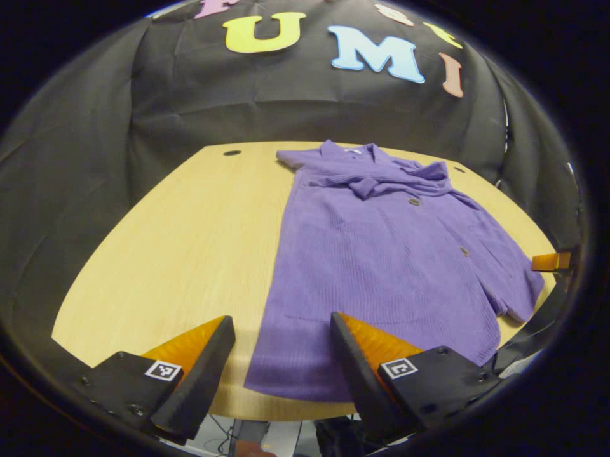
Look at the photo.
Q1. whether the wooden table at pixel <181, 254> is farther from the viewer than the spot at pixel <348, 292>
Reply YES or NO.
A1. YES

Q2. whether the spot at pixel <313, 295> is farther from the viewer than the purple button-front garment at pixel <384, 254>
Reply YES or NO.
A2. NO

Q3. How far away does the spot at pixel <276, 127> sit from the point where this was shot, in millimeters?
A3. 742 mm

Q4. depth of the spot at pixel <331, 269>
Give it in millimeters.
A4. 231 mm

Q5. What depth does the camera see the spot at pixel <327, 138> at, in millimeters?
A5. 774 mm

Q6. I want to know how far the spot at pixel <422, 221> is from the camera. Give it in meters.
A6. 0.32 m

